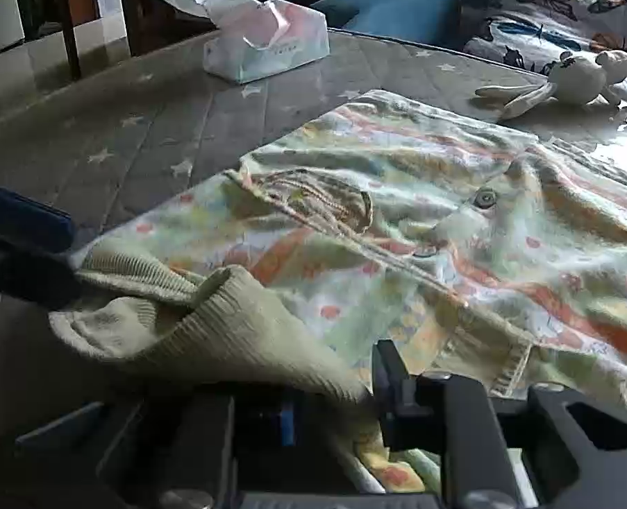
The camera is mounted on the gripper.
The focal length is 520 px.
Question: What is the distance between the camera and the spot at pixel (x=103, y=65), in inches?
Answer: Approximately 119.7 in

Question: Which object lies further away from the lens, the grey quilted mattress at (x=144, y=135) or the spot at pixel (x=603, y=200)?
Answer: The grey quilted mattress at (x=144, y=135)

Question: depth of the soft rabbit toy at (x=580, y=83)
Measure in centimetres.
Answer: Approximately 42.5 cm

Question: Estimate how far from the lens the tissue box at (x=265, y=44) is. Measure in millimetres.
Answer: Approximately 505 mm

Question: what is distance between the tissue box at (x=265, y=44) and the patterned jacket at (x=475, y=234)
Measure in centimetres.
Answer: Approximately 33.0 cm

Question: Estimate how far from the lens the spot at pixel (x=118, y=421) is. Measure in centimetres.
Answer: Approximately 7.8 cm

